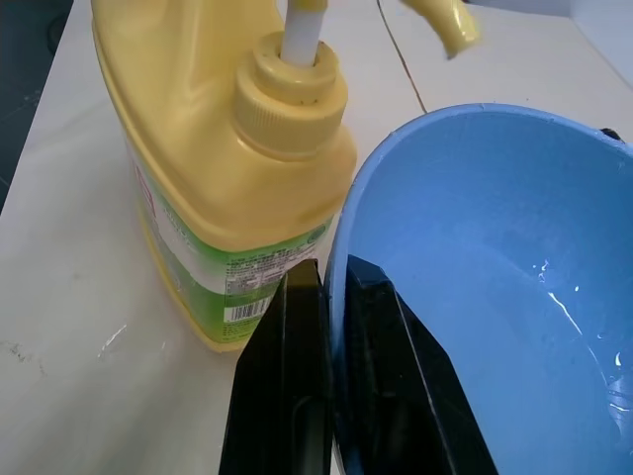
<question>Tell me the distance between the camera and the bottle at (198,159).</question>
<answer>13.0 centimetres.</answer>
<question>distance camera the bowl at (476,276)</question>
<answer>14.1 centimetres.</answer>
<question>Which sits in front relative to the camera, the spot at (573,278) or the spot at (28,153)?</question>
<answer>The spot at (573,278).</answer>
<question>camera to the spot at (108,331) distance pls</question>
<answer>23.3 centimetres.</answer>
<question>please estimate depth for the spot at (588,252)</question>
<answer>14.1 centimetres.</answer>
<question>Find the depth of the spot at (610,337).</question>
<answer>14.1 centimetres.</answer>
